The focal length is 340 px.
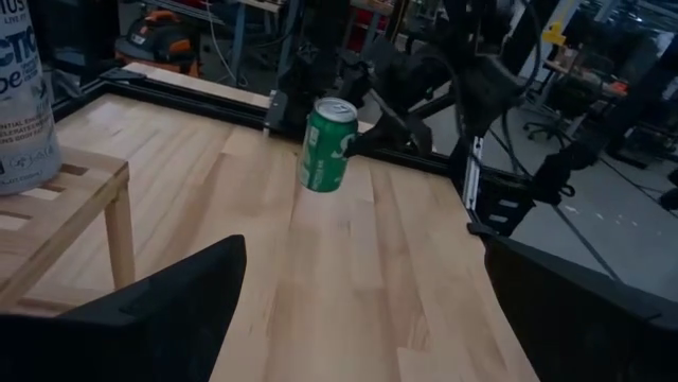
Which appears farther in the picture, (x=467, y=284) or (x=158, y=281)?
(x=467, y=284)

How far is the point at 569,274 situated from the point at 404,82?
1.282ft

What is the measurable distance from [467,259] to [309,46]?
0.45 meters

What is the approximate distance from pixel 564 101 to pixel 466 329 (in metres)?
5.18

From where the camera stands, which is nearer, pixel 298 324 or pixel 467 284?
pixel 298 324

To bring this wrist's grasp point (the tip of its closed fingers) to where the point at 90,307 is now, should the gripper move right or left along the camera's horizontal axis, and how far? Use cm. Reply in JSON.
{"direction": "left", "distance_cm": 5.4}

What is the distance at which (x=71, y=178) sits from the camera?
21.8cm

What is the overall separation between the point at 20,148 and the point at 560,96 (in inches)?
216.59

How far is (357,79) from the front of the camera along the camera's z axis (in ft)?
1.53

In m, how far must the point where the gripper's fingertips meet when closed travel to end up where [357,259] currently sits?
0.38

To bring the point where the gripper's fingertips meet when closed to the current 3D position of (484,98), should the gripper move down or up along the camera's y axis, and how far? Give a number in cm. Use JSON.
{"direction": "up", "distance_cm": 13.6}

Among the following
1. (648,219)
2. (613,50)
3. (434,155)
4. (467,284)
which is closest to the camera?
(467,284)

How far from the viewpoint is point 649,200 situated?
3733mm

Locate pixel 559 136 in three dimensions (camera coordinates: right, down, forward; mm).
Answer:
(2753, -728, 4283)

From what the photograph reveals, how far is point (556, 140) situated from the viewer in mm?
4585

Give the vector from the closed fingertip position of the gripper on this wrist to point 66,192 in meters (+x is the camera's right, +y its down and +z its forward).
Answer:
(-0.179, -0.020, 0.098)

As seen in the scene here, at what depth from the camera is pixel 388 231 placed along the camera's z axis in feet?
1.81

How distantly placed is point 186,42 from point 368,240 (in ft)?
7.16

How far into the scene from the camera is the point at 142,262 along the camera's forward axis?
378mm

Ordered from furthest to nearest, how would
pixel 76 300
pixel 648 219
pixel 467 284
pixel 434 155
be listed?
pixel 648 219 → pixel 434 155 → pixel 467 284 → pixel 76 300

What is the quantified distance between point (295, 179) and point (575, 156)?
605mm

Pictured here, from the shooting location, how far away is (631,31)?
14.617 feet

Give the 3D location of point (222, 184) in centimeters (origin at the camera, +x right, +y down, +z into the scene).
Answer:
(-18.3, -1.6, 53.1)

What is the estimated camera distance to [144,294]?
65mm

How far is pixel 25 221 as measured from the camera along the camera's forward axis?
0.18m

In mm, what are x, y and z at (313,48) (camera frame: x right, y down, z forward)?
(-50, -258, 605)

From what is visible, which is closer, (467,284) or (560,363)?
(560,363)
